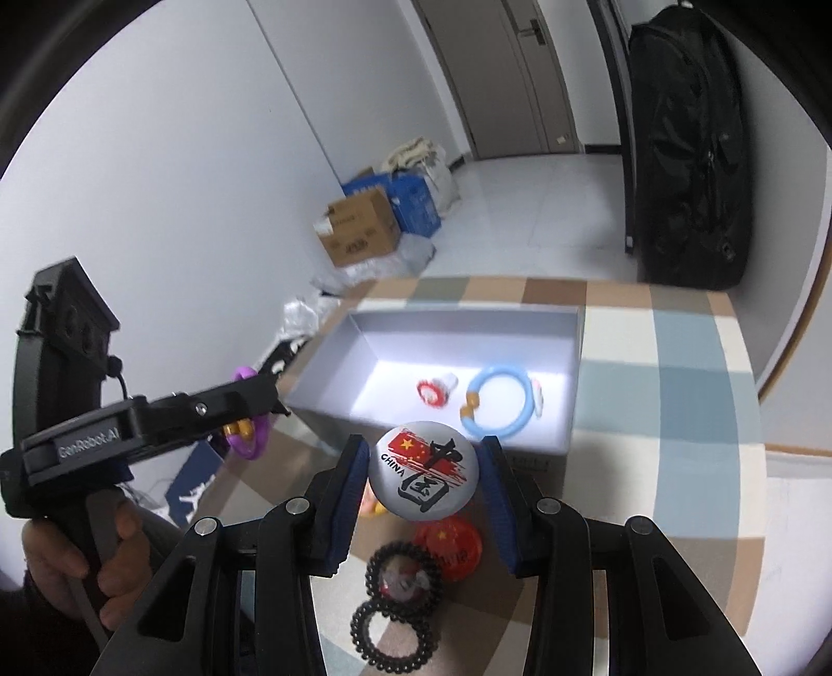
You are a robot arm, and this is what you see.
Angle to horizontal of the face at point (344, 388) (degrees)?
88

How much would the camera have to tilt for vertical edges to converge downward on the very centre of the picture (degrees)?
51

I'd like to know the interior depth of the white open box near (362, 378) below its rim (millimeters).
59

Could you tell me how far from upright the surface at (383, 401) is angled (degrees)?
88

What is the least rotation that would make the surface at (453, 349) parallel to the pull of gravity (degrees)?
4

